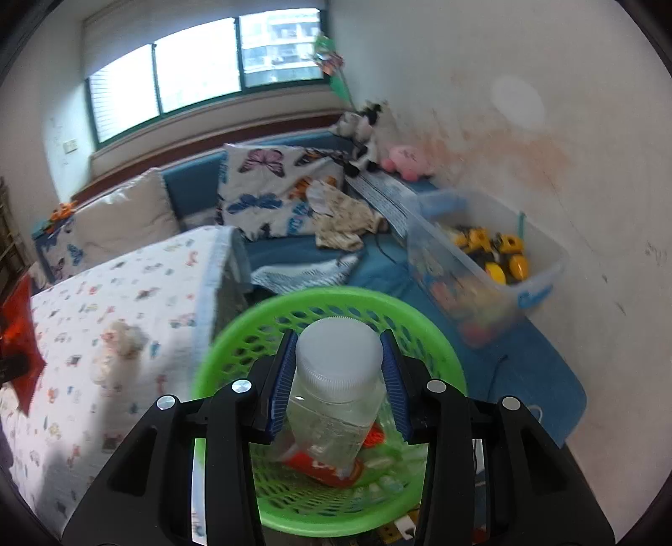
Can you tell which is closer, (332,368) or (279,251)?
(332,368)

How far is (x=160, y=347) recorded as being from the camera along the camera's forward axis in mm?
296

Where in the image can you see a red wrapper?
(324, 466)

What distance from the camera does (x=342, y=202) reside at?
108.0 centimetres

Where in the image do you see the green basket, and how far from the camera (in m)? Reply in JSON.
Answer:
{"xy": [235, 340], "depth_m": 0.280}

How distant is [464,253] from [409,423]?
1.656ft

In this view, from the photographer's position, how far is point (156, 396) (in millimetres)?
235

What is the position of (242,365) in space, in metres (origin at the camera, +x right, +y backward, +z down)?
(-0.117, -0.289, 0.116)

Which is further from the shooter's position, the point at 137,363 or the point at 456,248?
the point at 456,248

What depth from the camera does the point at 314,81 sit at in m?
1.636

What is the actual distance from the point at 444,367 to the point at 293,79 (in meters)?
2.154

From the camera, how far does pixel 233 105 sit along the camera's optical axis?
1474 millimetres

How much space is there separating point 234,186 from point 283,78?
48.15 inches

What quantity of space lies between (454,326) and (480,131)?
0.620 meters

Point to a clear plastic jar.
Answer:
[336,378]

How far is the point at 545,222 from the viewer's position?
1.740 ft

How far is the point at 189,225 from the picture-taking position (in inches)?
45.58

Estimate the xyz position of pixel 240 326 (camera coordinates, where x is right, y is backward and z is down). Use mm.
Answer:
(-115, -285, 65)

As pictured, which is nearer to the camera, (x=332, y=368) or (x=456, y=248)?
(x=332, y=368)

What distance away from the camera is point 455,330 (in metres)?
0.637
